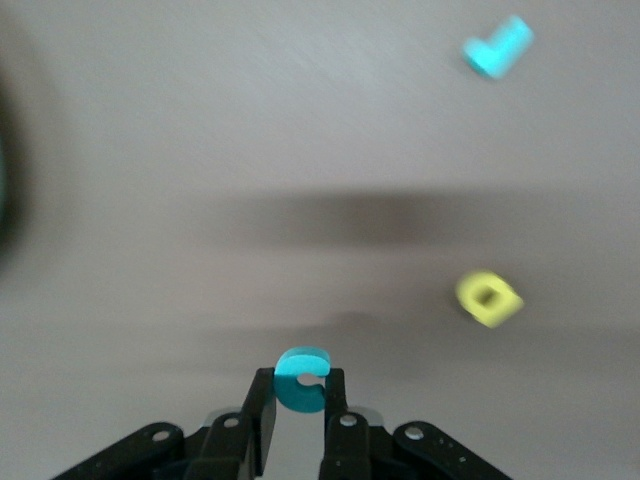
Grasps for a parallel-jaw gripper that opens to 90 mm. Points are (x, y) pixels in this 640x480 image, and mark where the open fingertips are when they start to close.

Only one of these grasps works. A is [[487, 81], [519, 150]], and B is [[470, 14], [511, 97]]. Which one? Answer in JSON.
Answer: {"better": "B", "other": "finger_hits_object"}

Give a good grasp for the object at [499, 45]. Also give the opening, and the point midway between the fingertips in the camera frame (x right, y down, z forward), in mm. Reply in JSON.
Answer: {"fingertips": [[473, 0], [522, 100]], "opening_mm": 51, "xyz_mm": [82, -90, 179]}

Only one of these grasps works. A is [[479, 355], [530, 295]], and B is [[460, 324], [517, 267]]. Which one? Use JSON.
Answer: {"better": "B", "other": "slips"}

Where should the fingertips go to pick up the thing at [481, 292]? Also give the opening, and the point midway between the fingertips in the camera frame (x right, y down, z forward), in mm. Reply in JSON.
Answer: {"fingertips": [[458, 335], [521, 256]], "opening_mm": 55, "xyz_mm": [90, 29, 210]}

